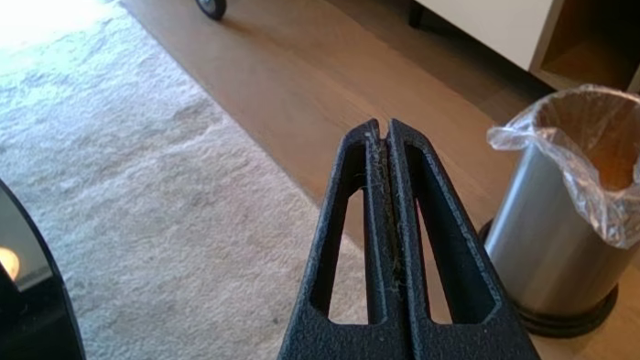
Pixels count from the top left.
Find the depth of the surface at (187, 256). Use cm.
The depth is 97.4 cm.
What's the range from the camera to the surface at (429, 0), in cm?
Roughly 129.3 cm from the viewpoint.
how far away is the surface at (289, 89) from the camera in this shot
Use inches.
Approximately 50.5 in.
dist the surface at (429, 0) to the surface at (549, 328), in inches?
Roughly 29.2 in.
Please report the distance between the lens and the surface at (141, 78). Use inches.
Close to 50.6 in.
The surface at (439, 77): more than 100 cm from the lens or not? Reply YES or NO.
YES
